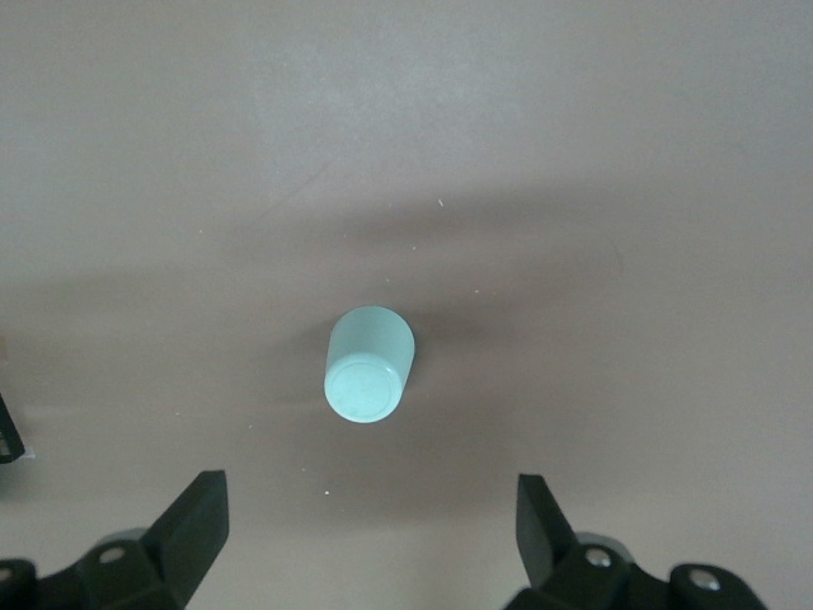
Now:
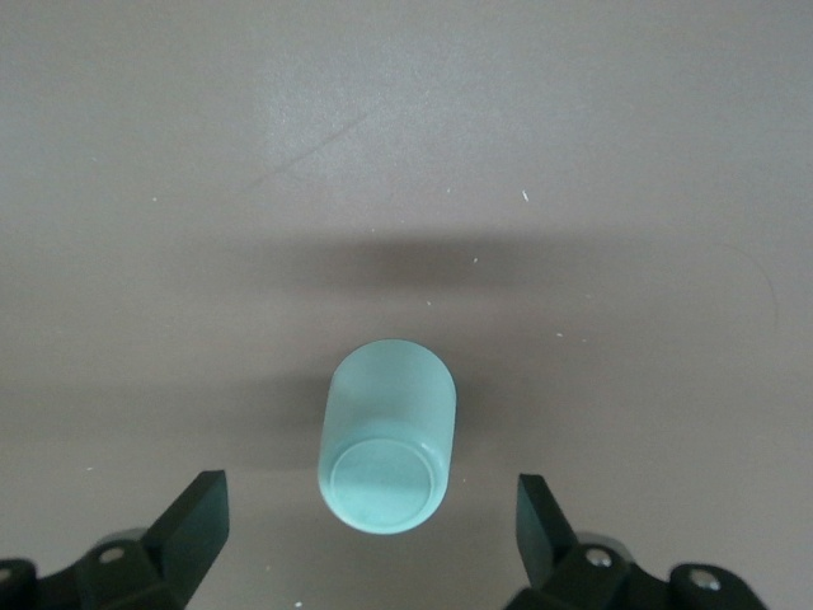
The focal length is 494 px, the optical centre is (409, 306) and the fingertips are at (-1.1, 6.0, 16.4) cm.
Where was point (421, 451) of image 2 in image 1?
[384, 371]
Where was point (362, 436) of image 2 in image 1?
[349, 363]
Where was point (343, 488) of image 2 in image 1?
[340, 396]
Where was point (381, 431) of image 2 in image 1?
[360, 360]
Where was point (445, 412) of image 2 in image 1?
[403, 348]
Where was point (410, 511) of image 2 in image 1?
[382, 406]
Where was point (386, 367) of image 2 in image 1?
[364, 324]
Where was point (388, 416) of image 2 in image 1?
[364, 351]
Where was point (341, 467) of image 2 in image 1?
[337, 383]
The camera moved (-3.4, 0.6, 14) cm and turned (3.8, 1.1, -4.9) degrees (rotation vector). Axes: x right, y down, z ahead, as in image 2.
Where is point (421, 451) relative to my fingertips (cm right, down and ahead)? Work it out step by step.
Same point in image 1: (384, 371)
Lens distortion: small
With the camera's turn undone = (384, 371) rotated by (-3.8, -1.1, 4.9) degrees = (367, 402)
Parallax in x = 367 - 421 = -54 px
Pixels from centre = 367 - 409 = -42 px
Depth = (focal length × move right - pixels from centre × move ahead) / parallax = (494 × (-3.4) - (-42) × 14) / (-54) = (-1679.6 - (-588)) / (-54) = -1091.6 / (-54) = 20.2 cm
Right of the camera = (x - centre x) × depth / focal length = (421 - 409) × 20.2 / 494 = 0.5 cm
Down from the camera = (y - centre y) × depth / focal length = (451 - 306) × 20.2 / 494 = 5.9 cm
Offset = (right, down, depth) - fingertips = (0.5, 5.9, 20.2) - (-1.1, 6.0, 16.4) = (1.6, -0.1, 3.8) cm
Between the fingers? no
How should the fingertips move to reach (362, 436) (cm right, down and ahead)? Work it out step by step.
Same point in image 1: (349, 363)
Lens distortion: small
With the camera's turn undone = (349, 363) rotated by (-3.8, -1.1, 4.9) degrees = (333, 391)
Parallax in y = 391 - 436 = -45 px
Pixels from centre = 391 - 306 = 85 px
Depth = (focal length × move down - pixels from centre × move ahead) / parallax = (494 × 0.6 - 85 × 14) / (-45) = (296.4 - 1190) / (-45) = -893.6 / (-45) = 19.9 cm
Right of the camera = (x - centre x) × depth / focal length = (362 - 409) × 19.9 / 494 = -1.9 cm
Down from the camera = (y - centre y) × depth / focal length = (436 - 306) × 19.9 / 494 = 5.2 cm
Offset = (right, down, depth) - fingertips = (-1.9, 5.2, 19.9) - (-1.1, 6.0, 16.4) = (-0.8, -0.8, 3.5) cm
Between the fingers? no
